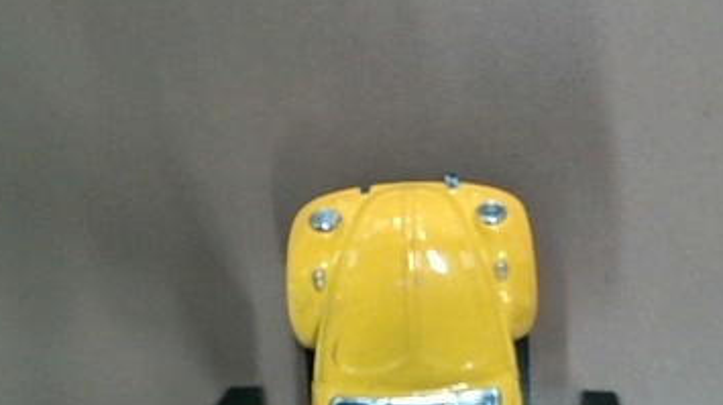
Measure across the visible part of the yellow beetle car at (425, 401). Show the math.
Real span ≈ 3.8 cm
Endpoints: (309, 403), (521, 400)
Span in the image = √((521 - 309)² + (403 - 400)²) = 212 px
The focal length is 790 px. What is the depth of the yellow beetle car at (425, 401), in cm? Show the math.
Depth = focal length × real span / span in the image = 790 × 3.8 / 212 = 14.2 cm
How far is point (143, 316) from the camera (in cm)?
16.4
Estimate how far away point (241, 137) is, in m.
0.16
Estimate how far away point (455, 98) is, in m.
0.16
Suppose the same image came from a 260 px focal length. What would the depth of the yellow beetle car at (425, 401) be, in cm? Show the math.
Depth = focal length × real span / span in the image = 260 × 3.8 / 212 = 4.7 cm
